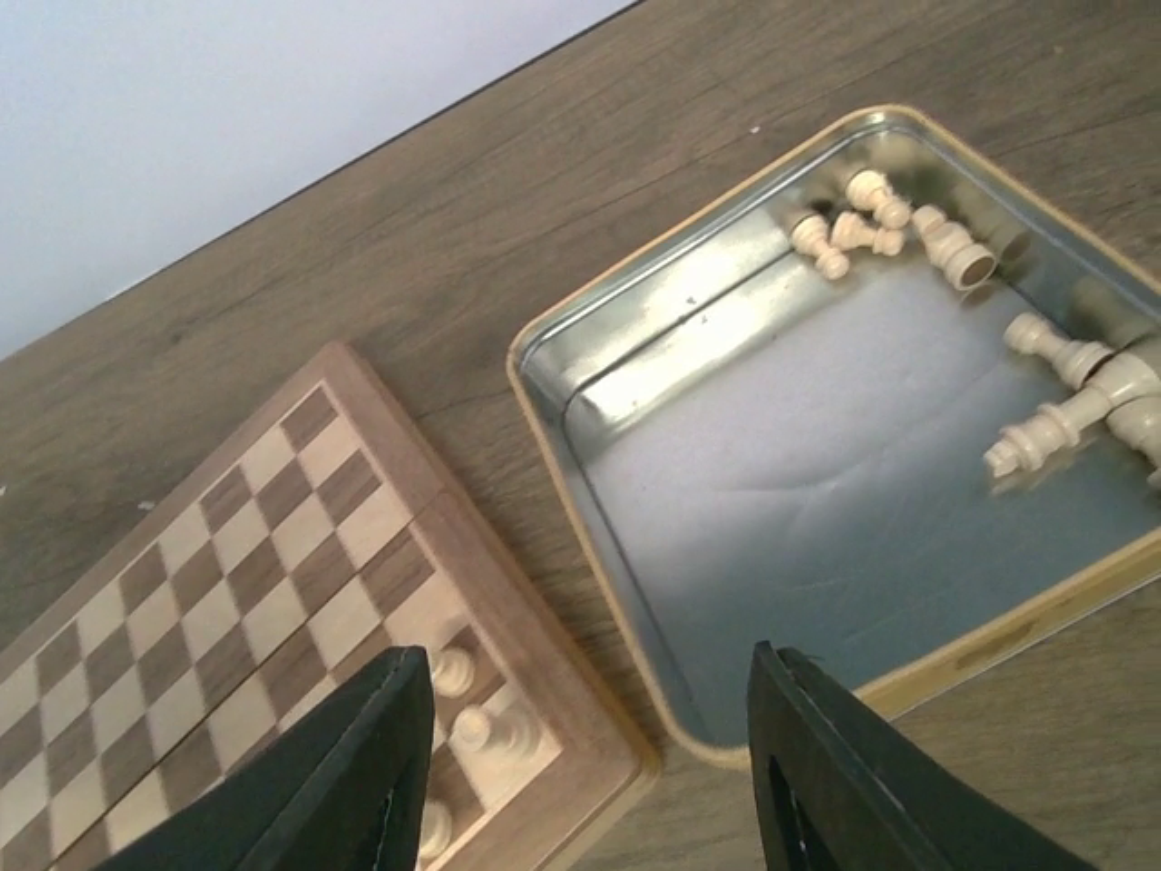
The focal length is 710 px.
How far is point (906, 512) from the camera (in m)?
0.249
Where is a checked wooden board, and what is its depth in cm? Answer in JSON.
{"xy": [320, 545], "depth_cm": 32.9}
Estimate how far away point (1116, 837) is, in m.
0.191
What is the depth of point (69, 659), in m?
0.369
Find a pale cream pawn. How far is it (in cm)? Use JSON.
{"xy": [853, 234], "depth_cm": 29.4}
